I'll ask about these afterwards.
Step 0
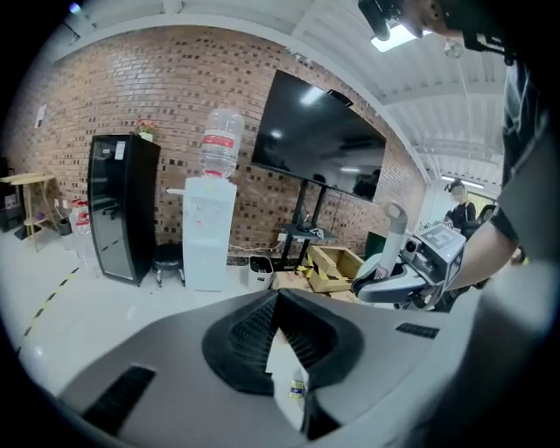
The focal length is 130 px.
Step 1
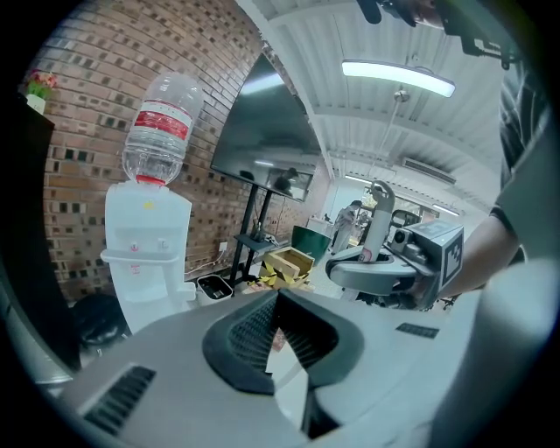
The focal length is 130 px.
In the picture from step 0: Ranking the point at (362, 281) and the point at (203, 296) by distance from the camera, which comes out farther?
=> the point at (203, 296)
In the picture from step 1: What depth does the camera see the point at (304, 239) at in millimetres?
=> ~2267 mm
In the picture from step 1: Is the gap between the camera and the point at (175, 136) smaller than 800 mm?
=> yes
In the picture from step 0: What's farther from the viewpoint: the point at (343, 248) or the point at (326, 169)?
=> the point at (343, 248)
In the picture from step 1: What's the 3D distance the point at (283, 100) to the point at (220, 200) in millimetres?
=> ~939 mm
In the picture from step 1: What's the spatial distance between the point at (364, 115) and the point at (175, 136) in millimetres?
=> ~2854 mm
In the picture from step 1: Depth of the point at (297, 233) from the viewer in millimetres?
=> ~2360 mm
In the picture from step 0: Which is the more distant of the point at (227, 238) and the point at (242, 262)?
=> the point at (242, 262)
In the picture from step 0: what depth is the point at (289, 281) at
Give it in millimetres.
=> ~921 mm
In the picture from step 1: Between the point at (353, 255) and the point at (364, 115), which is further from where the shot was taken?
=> the point at (364, 115)
